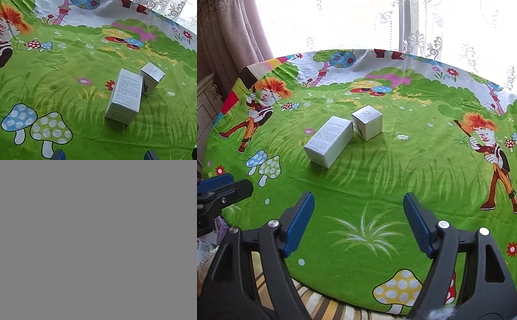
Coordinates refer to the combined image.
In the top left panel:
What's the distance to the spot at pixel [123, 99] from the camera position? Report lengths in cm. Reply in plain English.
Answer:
The camera sees the spot at pixel [123, 99] at a depth of 22.4 cm.
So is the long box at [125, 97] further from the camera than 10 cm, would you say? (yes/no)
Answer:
yes
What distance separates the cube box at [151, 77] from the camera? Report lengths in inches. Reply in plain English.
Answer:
The estimated depth of the cube box at [151, 77] from the camera is 10.6 in.
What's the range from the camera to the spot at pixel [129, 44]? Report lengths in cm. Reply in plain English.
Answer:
From where the picture was taken, the spot at pixel [129, 44] is about 42.2 cm away.
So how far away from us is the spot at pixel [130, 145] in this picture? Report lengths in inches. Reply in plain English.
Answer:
From the viewpoint of this photo, the spot at pixel [130, 145] is 8.4 in away.
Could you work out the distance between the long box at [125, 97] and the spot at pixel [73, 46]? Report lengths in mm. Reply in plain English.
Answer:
The long box at [125, 97] and the spot at pixel [73, 46] are 184 mm apart.
